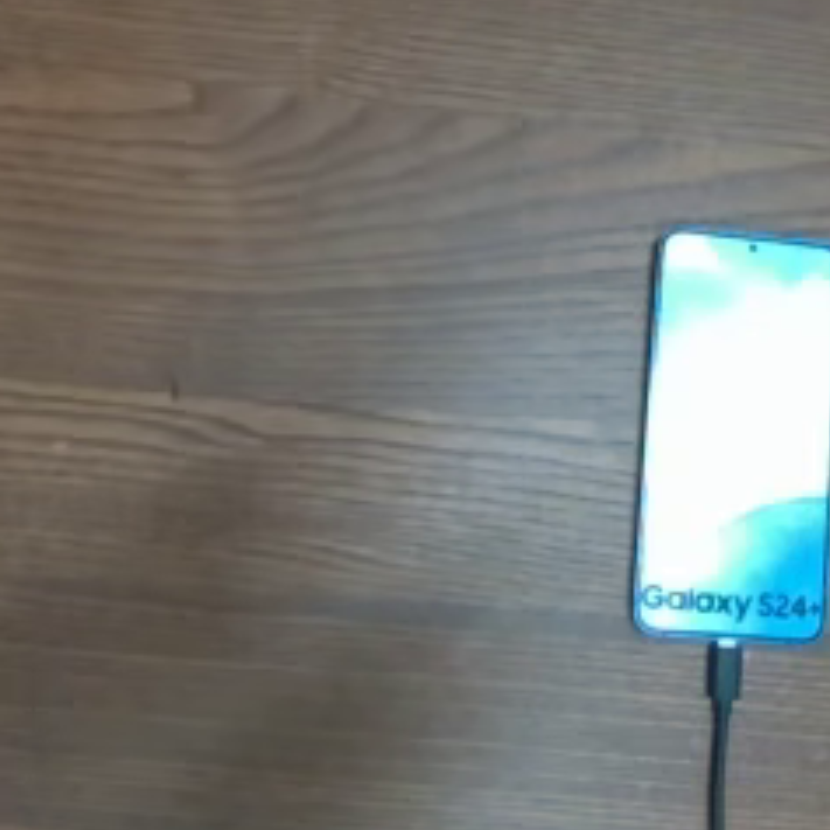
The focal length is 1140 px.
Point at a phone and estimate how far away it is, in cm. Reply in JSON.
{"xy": [744, 348], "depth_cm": 44.8}
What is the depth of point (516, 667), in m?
0.434
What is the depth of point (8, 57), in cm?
43.9
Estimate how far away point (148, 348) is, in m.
0.433
